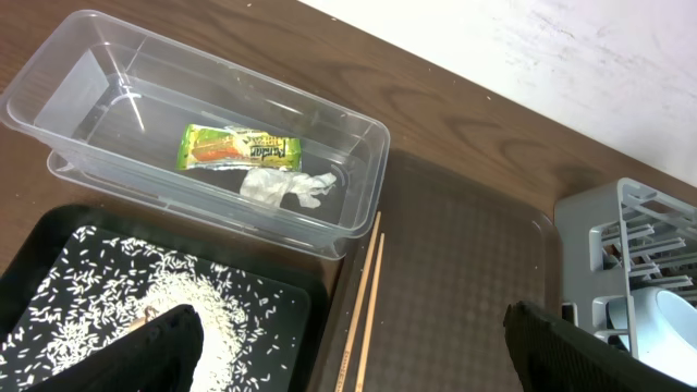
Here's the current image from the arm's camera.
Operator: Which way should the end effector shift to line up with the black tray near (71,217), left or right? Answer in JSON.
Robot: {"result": "left"}
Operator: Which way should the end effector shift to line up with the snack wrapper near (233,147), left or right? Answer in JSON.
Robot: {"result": "left"}
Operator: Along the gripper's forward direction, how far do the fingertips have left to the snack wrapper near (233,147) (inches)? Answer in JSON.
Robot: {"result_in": 12.6}
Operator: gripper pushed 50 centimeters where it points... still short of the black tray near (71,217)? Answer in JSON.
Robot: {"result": false}
